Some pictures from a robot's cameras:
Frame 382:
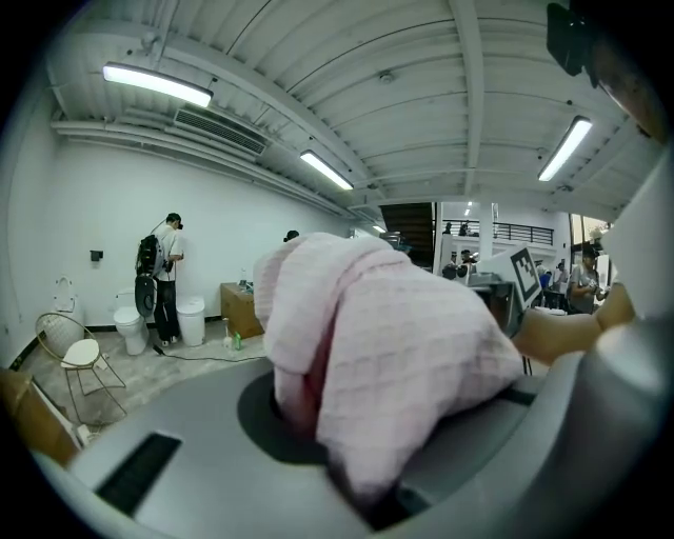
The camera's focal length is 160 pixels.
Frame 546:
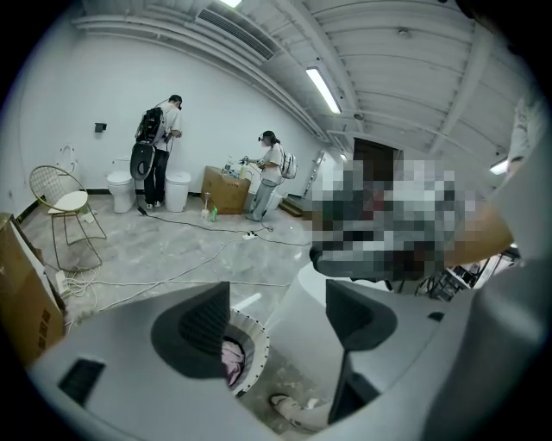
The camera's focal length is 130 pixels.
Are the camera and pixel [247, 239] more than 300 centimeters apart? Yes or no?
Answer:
No.
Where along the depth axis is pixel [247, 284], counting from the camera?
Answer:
~108 centimeters.
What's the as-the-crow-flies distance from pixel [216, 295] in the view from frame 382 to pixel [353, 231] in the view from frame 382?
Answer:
~428 centimeters.
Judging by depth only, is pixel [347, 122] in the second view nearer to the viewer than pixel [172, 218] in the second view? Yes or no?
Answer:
No.
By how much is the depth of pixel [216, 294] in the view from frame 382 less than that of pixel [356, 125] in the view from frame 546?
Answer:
40 centimeters.
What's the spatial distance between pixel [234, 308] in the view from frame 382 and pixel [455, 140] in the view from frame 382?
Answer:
~379 centimeters.
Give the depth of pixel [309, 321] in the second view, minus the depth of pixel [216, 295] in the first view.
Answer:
-180 centimeters.
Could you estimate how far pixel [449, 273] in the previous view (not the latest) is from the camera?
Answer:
~292 centimeters.
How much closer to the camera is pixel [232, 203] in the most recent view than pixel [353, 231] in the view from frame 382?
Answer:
311 centimeters.
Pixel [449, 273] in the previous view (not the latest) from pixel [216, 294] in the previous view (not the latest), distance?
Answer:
~441 centimeters.
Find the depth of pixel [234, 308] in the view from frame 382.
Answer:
~196 centimeters.
